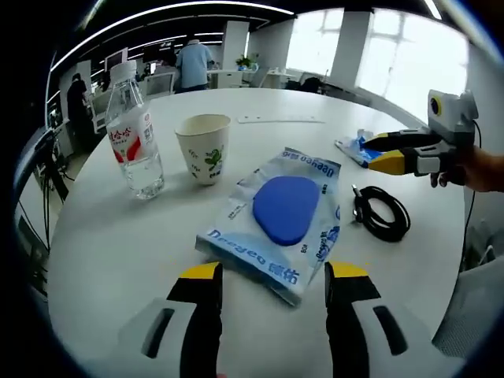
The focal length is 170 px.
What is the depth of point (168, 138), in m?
0.308
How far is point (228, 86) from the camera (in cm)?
249.0
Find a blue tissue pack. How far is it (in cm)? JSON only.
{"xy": [286, 255], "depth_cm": 15.3}
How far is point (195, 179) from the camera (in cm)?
20.8
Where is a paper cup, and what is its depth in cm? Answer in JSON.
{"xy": [207, 149], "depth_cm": 17.5}
